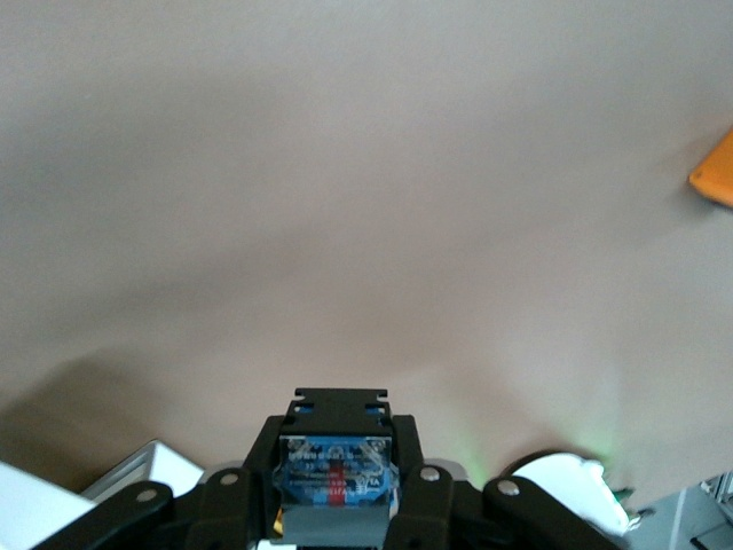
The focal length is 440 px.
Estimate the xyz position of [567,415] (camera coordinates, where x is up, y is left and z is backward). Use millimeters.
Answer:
(-182, -261, -580)

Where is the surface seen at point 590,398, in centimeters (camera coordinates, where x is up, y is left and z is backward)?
(-15.8, -28.8, -57.3)

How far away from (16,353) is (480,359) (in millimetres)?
434

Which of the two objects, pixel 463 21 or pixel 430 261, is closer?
pixel 463 21

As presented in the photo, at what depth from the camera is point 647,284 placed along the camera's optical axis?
49.6cm

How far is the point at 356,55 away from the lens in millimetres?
314

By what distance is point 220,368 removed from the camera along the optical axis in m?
0.417

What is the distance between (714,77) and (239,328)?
475 millimetres

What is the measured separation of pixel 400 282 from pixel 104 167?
25.5cm

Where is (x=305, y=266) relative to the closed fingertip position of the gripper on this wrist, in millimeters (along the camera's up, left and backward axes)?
(69, 45, -222)

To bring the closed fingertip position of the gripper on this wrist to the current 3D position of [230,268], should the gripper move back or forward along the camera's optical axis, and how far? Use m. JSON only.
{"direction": "forward", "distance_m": 0.206}

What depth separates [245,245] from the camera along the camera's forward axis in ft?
1.194

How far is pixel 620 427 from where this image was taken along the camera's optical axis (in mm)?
624

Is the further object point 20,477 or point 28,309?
point 28,309

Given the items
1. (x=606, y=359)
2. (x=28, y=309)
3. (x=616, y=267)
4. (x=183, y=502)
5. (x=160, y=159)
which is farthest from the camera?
(x=606, y=359)

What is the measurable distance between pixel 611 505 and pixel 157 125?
720 millimetres

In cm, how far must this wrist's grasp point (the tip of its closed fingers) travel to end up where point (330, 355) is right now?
27.7

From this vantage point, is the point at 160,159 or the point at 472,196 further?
the point at 472,196

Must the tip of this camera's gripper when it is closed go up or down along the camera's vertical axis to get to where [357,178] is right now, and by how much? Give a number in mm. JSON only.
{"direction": "up", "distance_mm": 139}

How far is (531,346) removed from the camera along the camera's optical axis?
50.0 cm

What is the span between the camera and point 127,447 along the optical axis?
1.430ft

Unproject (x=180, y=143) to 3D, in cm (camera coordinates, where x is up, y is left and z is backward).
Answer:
(9.5, 13.5, -31.6)

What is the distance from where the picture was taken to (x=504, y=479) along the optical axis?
0.362 feet

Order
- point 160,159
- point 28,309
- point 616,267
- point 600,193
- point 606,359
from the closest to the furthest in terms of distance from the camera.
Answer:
1. point 160,159
2. point 28,309
3. point 600,193
4. point 616,267
5. point 606,359

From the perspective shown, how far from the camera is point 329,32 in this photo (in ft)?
0.994

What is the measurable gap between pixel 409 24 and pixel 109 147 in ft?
0.746

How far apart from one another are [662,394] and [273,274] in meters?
0.563
